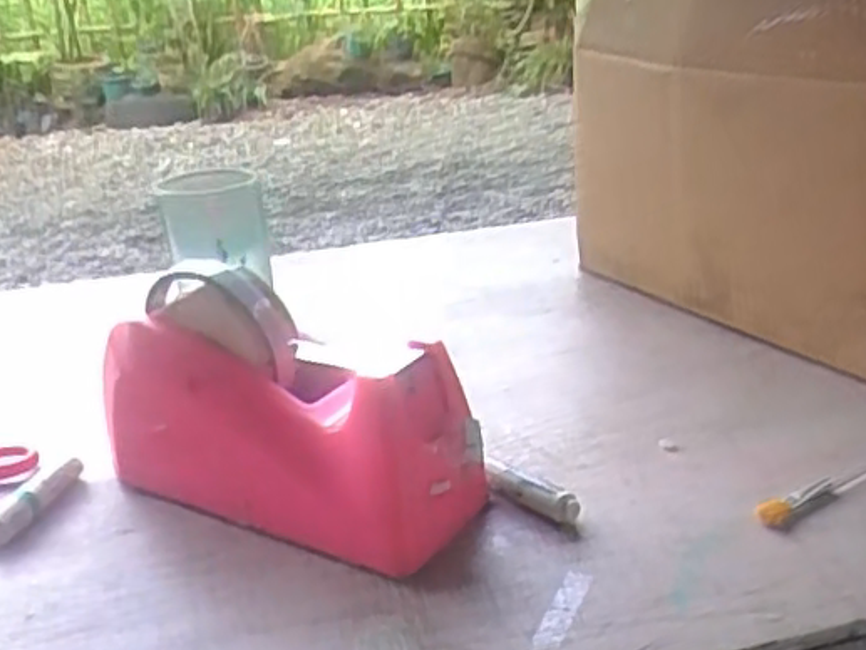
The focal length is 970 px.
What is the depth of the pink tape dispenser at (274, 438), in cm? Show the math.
Edge pixels: (103, 359), (489, 492)
True size ≈ 19.6 cm
Apparent size = sqrt((489 - 103)^2 + (492 - 359)^2) = 408 px
Depth = focal length * true size / apparent size = 970 * 19.6 / 408 = 46.6 cm
